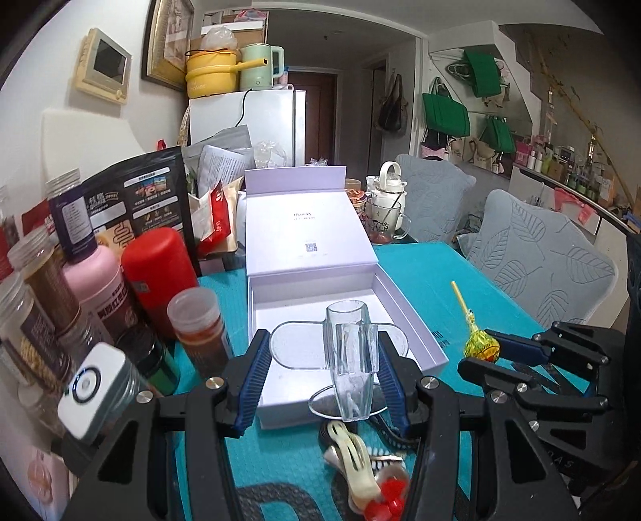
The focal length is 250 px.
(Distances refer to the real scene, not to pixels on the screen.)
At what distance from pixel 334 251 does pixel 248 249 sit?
14.8 cm

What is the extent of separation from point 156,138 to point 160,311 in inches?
27.79

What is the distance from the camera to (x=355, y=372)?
0.340 ft

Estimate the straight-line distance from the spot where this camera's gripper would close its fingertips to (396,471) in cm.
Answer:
15.7

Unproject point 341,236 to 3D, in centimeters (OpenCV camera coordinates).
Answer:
(4.1, -6.2, 44.6)

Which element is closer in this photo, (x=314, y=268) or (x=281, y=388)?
(x=281, y=388)

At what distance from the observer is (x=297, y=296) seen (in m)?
0.415

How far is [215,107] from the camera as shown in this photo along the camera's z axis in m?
0.789

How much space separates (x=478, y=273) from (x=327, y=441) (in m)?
0.481

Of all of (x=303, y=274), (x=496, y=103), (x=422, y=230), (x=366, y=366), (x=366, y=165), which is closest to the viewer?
(x=366, y=366)

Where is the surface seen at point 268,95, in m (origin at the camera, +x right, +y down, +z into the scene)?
(-0.215, -0.740, 0.831)

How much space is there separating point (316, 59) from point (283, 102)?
2.911 metres

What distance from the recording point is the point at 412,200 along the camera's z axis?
0.923 meters

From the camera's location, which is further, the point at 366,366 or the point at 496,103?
the point at 496,103

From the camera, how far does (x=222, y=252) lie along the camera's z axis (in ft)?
1.429

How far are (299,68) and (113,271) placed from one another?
13.177 ft

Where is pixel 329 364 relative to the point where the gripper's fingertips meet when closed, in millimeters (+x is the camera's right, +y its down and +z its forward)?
(5, 9, -21)

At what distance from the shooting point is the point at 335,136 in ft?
11.471

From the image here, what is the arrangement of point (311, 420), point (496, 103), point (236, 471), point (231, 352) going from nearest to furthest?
point (236, 471)
point (311, 420)
point (231, 352)
point (496, 103)

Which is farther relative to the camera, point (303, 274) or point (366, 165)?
point (366, 165)

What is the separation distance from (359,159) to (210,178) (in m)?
3.114

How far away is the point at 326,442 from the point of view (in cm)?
21.3

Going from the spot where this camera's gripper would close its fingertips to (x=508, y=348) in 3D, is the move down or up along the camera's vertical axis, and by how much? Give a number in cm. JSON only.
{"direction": "down", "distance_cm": 2.0}

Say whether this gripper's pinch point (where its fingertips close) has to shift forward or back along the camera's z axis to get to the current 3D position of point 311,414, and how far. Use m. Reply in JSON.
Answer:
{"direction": "forward", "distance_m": 0.099}

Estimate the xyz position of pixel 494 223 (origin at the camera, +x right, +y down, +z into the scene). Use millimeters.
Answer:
(482, -131, 539)

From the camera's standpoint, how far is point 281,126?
0.927m

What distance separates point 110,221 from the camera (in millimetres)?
273
